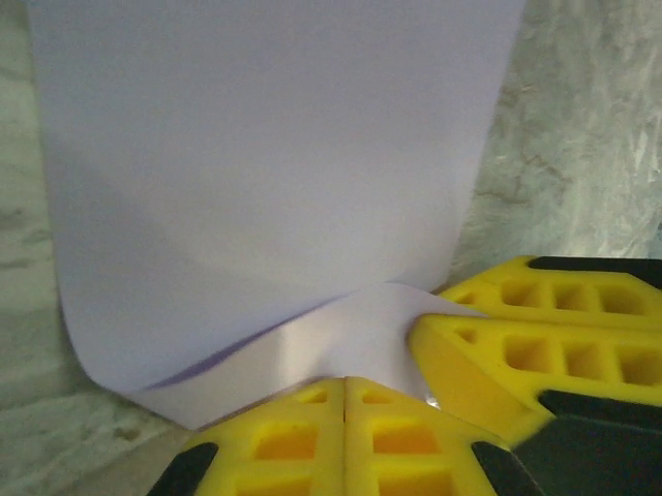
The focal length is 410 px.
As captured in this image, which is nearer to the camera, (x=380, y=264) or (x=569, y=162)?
(x=380, y=264)

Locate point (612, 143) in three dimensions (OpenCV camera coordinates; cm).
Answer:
(14.6, -5.6, 21.1)

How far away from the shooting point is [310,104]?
71mm

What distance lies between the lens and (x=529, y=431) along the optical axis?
86mm

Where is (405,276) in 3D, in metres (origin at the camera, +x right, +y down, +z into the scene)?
(0.019, 0.008, 0.111)

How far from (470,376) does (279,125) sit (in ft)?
0.238

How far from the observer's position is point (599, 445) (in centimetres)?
8.3

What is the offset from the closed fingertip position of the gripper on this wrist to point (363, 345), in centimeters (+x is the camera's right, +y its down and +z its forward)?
(0.6, -1.1, 0.9)

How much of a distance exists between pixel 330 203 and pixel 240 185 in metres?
0.021

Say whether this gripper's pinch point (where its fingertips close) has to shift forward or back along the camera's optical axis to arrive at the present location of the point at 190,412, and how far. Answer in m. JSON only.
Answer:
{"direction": "back", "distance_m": 0.022}

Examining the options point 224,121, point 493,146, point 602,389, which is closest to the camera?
point 224,121

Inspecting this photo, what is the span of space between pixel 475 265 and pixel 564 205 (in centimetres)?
8.0

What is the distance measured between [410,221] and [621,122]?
178 millimetres

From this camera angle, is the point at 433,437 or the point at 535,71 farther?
the point at 535,71

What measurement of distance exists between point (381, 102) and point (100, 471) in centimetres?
8.3

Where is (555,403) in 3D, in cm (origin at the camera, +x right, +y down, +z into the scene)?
(4.6, 3.2, 8.3)

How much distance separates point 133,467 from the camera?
7.0 cm

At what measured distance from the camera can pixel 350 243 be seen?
9.1 centimetres

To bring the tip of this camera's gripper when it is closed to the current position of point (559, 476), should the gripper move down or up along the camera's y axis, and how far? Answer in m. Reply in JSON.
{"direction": "down", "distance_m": 0.018}

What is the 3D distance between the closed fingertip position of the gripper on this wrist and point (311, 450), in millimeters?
22

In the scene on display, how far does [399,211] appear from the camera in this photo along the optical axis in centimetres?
10.0

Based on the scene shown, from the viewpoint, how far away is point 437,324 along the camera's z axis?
106 mm

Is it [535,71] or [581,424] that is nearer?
[581,424]

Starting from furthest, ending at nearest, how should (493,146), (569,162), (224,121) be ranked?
(569,162) → (493,146) → (224,121)

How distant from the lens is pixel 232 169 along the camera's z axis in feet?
0.212

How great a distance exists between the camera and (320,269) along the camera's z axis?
3.40 inches
